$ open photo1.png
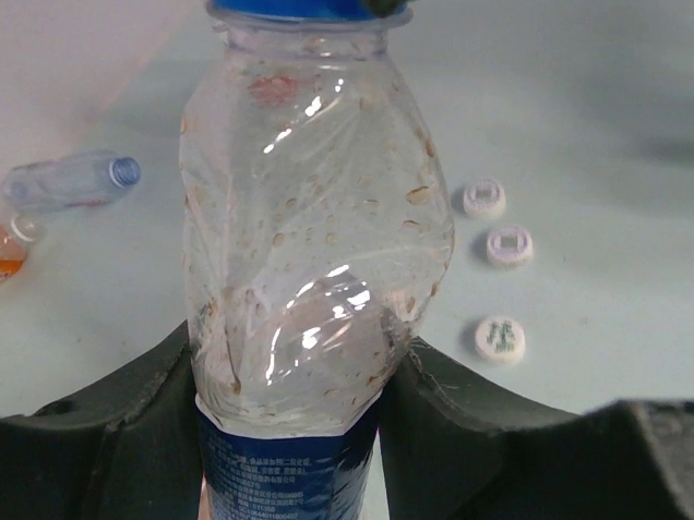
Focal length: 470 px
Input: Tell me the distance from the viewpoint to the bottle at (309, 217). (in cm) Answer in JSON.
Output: {"answer_cm": 8.3}
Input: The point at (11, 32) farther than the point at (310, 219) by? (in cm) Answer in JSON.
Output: {"answer_cm": 44.4}
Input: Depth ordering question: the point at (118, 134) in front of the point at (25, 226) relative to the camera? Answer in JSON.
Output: {"answer": false}
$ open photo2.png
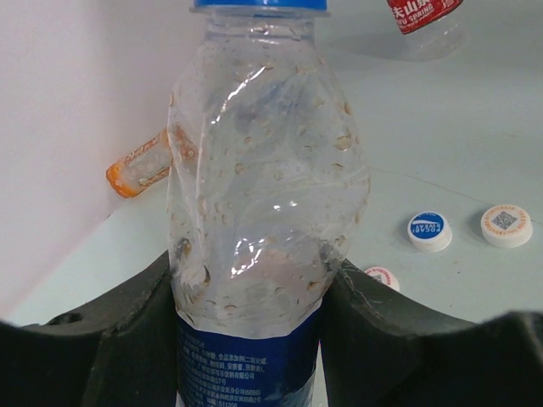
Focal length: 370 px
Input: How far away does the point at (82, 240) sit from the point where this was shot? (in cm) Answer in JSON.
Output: {"answer_cm": 64.7}
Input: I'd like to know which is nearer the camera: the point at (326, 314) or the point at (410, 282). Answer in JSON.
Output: {"answer": "point at (326, 314)"}
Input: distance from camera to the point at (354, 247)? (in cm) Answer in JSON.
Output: {"answer_cm": 32.2}
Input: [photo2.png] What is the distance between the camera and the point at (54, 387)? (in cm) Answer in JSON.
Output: {"answer_cm": 4.9}
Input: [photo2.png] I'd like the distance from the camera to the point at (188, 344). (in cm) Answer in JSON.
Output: {"answer_cm": 9.4}
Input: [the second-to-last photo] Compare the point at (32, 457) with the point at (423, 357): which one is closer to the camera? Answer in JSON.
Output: {"answer": "point at (32, 457)"}
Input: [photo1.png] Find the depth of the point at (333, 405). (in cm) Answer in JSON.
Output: {"answer_cm": 8.9}
